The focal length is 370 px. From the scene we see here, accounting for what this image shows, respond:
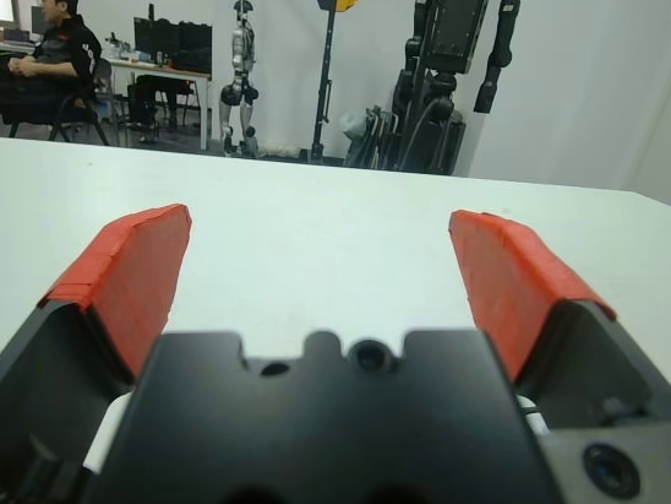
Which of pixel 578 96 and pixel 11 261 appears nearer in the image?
pixel 11 261

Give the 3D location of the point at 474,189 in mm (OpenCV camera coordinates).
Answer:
(254, -114, 685)

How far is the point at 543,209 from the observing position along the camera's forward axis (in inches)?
23.79

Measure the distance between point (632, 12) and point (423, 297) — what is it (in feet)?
9.90

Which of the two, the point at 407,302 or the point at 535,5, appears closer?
the point at 407,302

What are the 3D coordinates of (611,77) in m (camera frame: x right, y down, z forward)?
(1.787, -1.126, 2.419)

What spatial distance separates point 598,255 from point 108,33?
14.533ft

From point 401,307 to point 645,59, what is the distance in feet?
10.16

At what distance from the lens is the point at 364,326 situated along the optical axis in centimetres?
28.2

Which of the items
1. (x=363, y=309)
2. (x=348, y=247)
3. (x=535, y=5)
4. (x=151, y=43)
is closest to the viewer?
(x=363, y=309)

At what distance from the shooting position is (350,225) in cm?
48.0

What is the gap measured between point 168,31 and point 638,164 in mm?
3919

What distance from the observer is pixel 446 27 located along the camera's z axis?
157.2cm

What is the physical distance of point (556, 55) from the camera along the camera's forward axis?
7.790ft

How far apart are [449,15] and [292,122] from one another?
176.8 cm

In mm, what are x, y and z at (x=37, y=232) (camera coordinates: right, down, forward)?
(-334, -22, 398)

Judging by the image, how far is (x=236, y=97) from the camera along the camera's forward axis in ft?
9.17

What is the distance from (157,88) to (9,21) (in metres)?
1.63

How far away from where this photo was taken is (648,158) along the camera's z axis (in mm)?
2560

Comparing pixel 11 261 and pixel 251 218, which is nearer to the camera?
pixel 11 261

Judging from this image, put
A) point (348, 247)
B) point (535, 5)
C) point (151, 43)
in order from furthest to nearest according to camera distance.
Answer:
1. point (151, 43)
2. point (535, 5)
3. point (348, 247)

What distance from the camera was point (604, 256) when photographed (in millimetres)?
434

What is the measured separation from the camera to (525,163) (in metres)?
2.65
